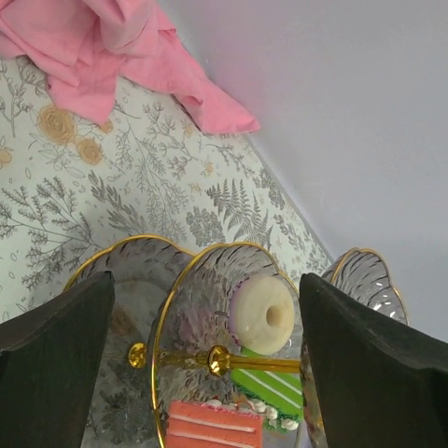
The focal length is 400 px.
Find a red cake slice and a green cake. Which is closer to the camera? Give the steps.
Red cake slice: pixel (203, 427), depth: about 28.0 cm
Green cake: pixel (273, 387), depth: about 32.7 cm
Comparison: 28.0 < 32.7
Closer: red cake slice
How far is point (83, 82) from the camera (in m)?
0.399
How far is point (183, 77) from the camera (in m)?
0.500
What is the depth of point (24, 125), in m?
0.364
